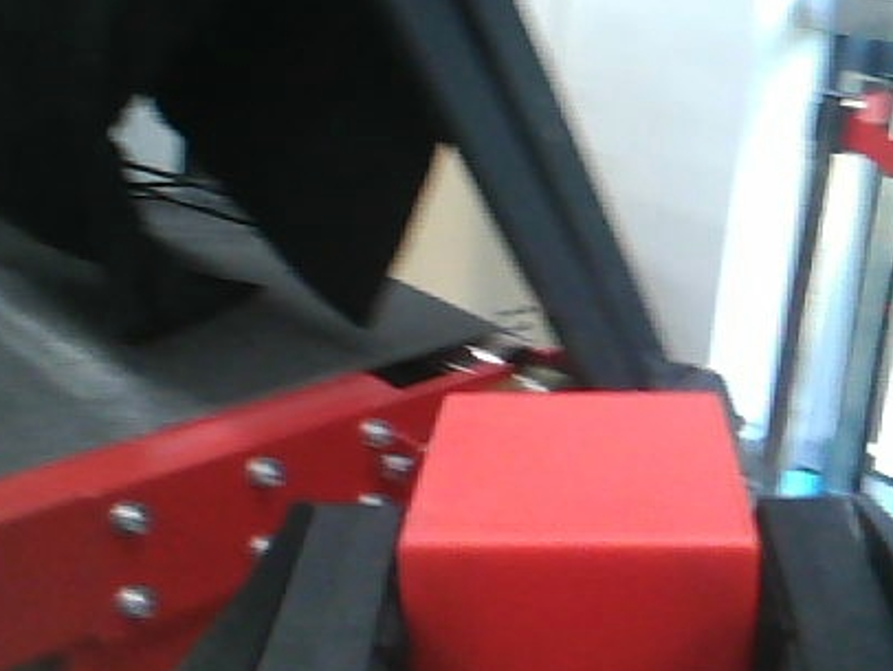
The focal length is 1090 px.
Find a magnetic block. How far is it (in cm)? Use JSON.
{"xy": [581, 608], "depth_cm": 9.4}
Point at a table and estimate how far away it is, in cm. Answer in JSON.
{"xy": [192, 511], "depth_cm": 59.4}
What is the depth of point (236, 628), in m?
0.09
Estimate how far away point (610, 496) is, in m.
0.10
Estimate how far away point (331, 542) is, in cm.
9.8
